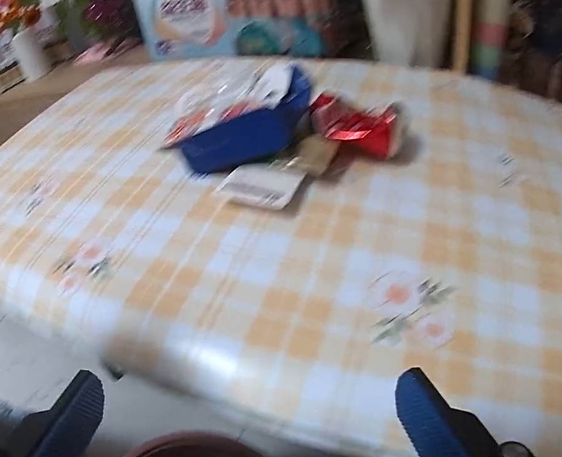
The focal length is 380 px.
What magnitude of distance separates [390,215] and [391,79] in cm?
33.3

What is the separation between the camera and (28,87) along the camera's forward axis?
3.428 ft

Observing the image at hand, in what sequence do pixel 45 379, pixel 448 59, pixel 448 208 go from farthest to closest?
pixel 45 379, pixel 448 59, pixel 448 208

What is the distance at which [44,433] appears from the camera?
68 mm

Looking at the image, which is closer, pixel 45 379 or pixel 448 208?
pixel 448 208

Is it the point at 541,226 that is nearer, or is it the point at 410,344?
the point at 410,344

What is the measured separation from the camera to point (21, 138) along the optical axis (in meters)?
0.580

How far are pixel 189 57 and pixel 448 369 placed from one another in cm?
87.0

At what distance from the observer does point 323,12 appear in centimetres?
61.3

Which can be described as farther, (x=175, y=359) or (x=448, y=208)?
(x=448, y=208)

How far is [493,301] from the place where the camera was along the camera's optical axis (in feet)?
0.827

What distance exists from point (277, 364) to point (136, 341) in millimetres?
108

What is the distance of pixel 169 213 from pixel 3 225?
236 millimetres

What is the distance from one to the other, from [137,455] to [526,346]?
1.441 feet

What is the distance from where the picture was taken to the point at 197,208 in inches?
14.04

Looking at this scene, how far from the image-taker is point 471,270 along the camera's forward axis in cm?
27.6

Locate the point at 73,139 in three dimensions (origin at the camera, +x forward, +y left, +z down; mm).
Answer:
(525, 320, -148)

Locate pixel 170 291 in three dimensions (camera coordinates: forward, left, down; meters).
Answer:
(0.285, 0.086, 0.048)

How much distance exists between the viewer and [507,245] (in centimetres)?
29.0

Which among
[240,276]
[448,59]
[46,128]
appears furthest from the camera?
[448,59]

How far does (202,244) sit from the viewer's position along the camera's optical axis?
0.321m

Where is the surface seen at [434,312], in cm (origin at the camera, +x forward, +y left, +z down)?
(25.1, -11.0, 5.7)

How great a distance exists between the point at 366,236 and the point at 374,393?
0.442ft
